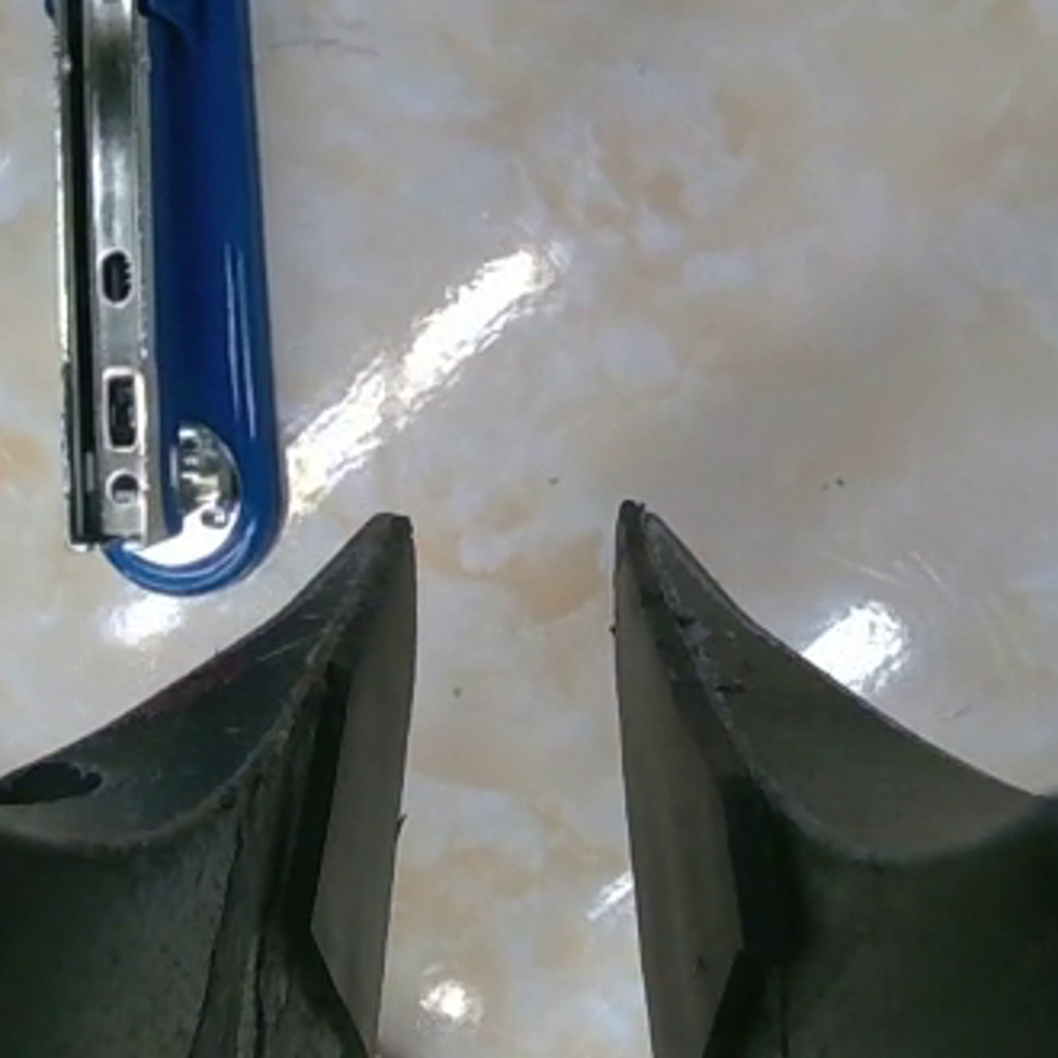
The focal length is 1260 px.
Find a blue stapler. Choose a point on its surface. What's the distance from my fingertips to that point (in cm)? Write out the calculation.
Where the fingertips would meet: pixel (516, 540), depth ≈ 14.9 cm
Blue stapler: pixel (174, 469), depth ≈ 22.9 cm
Forward = object depth - fingertip depth = 22.9 - 14.9 = 8.0 cm
Right of the fingertips ≈ -6.4 cm
Down from the fingertips ≈ -0.2 cm
Distance = √(forward² + right² + down²) = √(8.0² + (-6.4)² + (-0.2)²) = 10.2 cm
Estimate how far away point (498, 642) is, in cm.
24.3
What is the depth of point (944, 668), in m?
0.233
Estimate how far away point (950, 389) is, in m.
0.231
